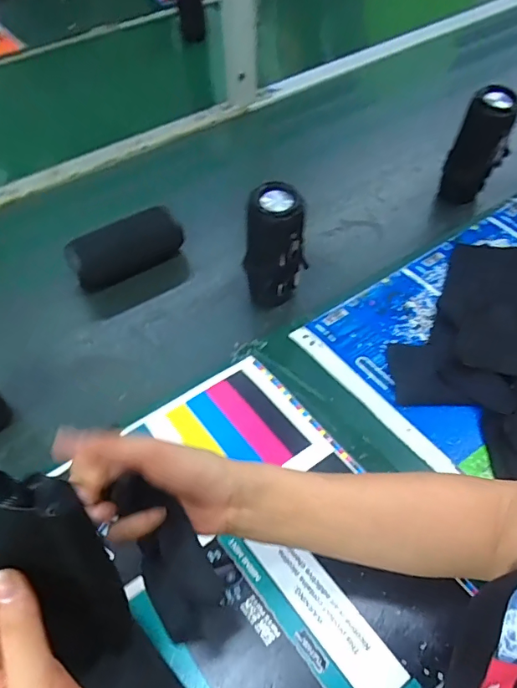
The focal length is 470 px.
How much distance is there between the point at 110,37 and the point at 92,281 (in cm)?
79.4

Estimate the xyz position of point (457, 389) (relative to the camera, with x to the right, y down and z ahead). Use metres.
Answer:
(0.219, 0.054, 0.524)

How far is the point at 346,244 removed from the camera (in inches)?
28.00

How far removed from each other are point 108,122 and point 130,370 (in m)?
0.939

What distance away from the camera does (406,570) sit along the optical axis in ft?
1.137

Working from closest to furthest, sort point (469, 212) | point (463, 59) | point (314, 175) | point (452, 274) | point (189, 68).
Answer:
point (452, 274), point (469, 212), point (314, 175), point (463, 59), point (189, 68)

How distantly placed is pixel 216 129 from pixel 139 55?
42.6 centimetres

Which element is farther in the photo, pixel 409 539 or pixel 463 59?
pixel 463 59

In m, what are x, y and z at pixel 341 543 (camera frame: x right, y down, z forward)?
(0.062, 0.149, 0.333)

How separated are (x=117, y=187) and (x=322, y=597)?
70.4cm

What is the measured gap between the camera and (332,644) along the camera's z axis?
1.184ft

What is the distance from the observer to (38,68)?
1.209 meters

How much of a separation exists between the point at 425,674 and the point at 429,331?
371mm

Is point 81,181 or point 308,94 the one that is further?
point 308,94

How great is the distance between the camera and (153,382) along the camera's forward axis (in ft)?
1.840

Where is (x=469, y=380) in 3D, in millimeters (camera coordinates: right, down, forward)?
(232, 44, 523)

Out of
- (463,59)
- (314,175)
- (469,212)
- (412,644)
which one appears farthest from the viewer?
(463,59)

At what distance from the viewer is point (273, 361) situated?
21.92 inches

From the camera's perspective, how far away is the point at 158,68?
118.1cm

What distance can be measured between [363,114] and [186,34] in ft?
1.558

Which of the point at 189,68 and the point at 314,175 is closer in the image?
the point at 314,175

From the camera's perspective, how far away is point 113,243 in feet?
2.062

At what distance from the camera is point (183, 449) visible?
0.325 metres
